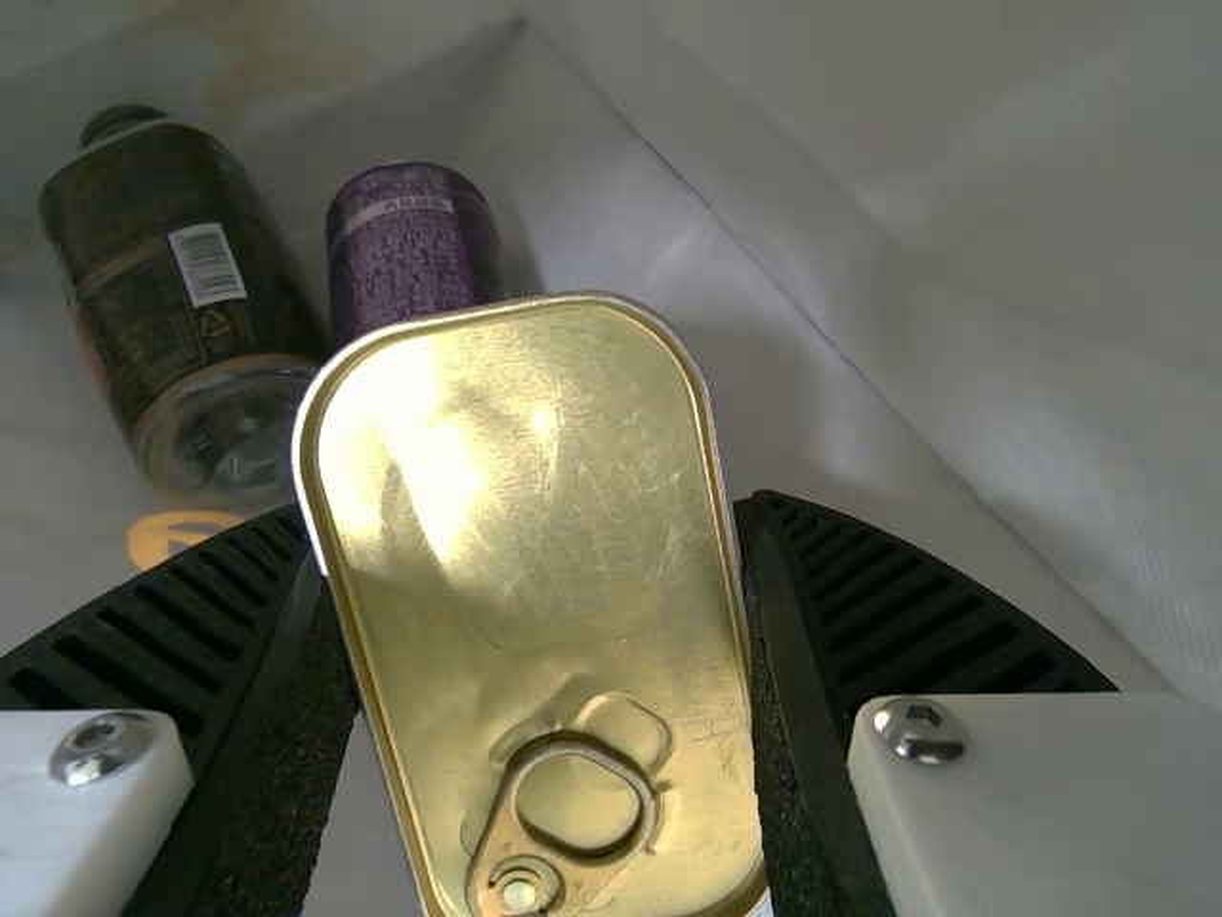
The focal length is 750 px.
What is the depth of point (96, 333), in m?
0.218
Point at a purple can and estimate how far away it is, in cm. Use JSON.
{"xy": [413, 245], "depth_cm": 21.7}
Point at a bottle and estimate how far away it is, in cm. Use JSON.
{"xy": [184, 289], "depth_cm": 21.7}
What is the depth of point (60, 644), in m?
0.078
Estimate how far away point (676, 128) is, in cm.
29.4
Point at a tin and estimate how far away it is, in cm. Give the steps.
Position in the image: (535, 495)
Edges: (354, 660), (740, 586)
Size in pixels = √((740 − 354)² + (660 − 586)²) = 393 px
Real size ≈ 5.1 cm
Depth = focal length × real size / size in pixels = 750 × 5.1 / 393 = 9.7 cm
